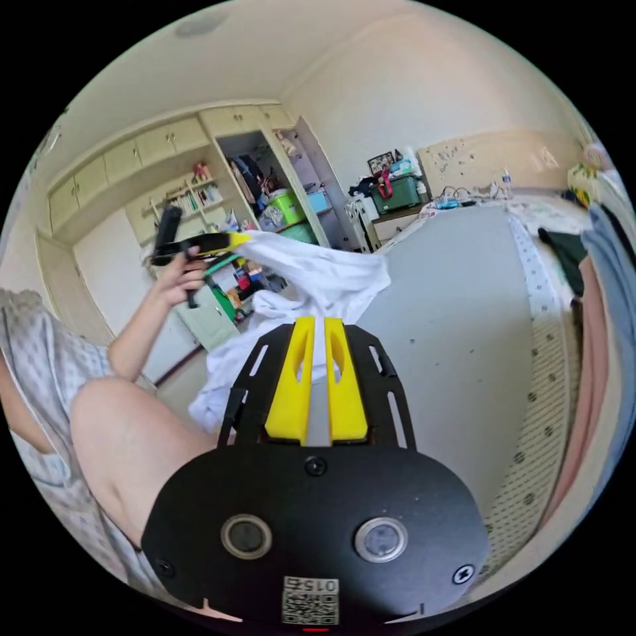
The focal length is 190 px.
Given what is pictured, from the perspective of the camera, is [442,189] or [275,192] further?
[275,192]

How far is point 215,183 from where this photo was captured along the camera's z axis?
3.041 metres

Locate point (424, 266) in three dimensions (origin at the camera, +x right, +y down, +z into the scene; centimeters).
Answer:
(47.6, -24.9, 74.9)

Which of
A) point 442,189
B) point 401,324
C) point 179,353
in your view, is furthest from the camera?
point 179,353

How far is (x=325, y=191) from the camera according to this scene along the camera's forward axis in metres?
4.036

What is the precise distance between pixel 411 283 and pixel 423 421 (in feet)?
1.800

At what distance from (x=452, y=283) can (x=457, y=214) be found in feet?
5.178

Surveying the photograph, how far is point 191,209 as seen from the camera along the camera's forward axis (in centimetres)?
295.1

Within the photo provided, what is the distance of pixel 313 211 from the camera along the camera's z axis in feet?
12.151

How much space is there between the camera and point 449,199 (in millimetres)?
1874

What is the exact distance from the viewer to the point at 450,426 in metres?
0.240

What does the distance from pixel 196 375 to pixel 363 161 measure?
209.58 inches

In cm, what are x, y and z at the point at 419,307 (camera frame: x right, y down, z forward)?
(31.5, -4.7, 54.6)

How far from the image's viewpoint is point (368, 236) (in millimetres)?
3278

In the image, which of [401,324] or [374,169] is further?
[374,169]

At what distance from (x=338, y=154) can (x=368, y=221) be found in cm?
190.4

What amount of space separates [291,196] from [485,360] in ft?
14.385

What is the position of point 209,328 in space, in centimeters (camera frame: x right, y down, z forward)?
(-195.0, 11.4, 297.7)

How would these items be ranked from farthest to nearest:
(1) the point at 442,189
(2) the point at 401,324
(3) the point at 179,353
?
(3) the point at 179,353, (1) the point at 442,189, (2) the point at 401,324

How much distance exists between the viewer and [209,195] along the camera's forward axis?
3.132 metres

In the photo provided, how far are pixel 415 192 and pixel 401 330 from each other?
10.707 feet

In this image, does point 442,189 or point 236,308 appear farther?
point 236,308

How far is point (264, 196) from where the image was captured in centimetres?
331.8
